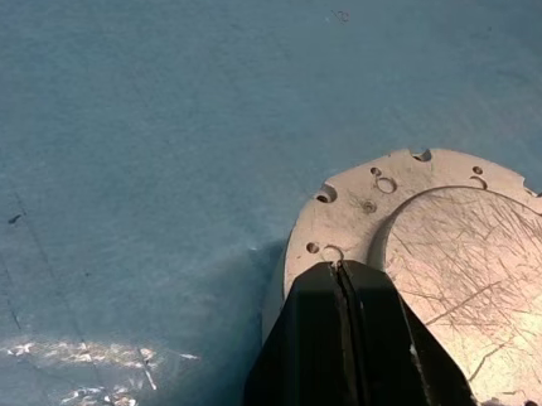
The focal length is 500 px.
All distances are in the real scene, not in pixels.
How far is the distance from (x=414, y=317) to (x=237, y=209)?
87 mm

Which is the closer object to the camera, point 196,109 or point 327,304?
point 327,304

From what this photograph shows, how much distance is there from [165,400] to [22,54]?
0.376 ft

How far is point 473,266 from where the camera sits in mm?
111

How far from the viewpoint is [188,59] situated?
0.185m

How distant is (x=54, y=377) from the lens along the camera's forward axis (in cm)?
11.2

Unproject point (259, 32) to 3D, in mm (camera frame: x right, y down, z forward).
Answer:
(-5, -72, 211)

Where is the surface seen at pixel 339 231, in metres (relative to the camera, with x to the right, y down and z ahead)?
(0.016, 0.007, 0.111)

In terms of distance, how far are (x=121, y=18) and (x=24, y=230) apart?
93 mm

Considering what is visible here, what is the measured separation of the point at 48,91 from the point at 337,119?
0.106 m

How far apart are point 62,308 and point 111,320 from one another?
12mm

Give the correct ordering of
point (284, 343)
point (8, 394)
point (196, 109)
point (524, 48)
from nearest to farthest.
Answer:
1. point (284, 343)
2. point (8, 394)
3. point (196, 109)
4. point (524, 48)

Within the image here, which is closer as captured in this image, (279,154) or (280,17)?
(279,154)

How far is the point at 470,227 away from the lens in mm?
114

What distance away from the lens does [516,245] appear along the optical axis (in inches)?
4.40

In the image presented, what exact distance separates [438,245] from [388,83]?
136 mm

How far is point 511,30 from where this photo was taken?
32.2 centimetres

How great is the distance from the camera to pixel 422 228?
11.4 cm

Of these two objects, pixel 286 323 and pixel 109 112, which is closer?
pixel 286 323

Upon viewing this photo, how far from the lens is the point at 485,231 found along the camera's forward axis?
0.114 m

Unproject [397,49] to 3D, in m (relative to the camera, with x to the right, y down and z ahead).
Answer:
(0.065, -0.078, 0.251)

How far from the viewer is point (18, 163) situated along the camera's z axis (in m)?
0.137

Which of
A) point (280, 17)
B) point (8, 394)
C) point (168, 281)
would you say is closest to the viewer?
point (8, 394)
